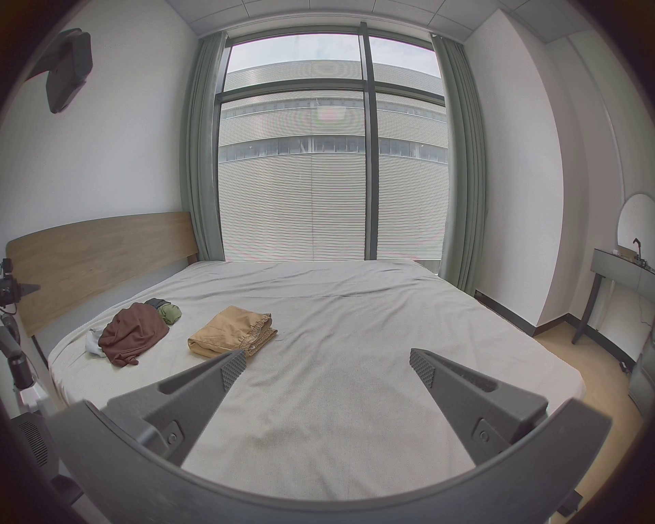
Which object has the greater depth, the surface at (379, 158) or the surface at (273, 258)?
The surface at (273, 258).
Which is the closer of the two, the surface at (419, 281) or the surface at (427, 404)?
The surface at (427, 404).
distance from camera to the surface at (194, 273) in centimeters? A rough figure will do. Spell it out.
One hundred twelve centimetres.
